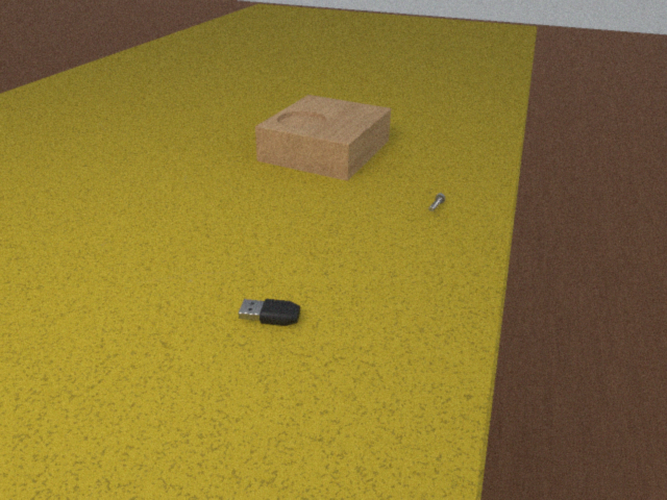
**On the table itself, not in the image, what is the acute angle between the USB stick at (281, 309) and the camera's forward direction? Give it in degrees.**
83°

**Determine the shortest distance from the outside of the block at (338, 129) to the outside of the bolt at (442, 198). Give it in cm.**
7.4 cm

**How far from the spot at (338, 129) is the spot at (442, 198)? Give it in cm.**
10.7 cm

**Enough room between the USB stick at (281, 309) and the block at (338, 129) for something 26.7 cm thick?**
No

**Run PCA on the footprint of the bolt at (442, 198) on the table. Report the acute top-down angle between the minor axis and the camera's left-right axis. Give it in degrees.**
29°

